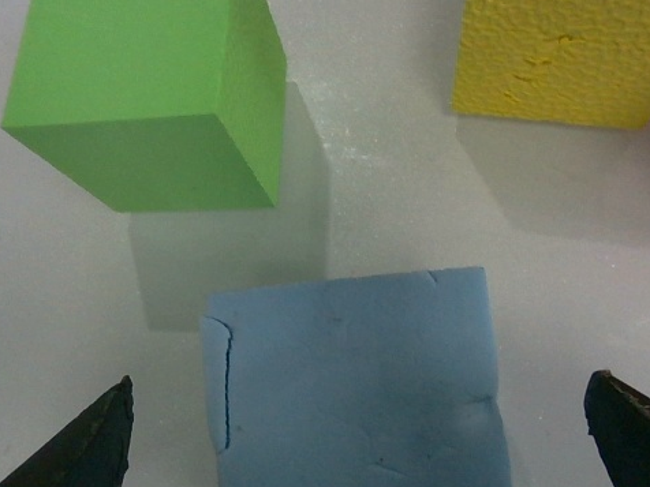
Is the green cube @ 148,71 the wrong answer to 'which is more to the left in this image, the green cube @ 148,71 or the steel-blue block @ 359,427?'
No.
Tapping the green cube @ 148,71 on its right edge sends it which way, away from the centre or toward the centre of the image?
Away from the centre.
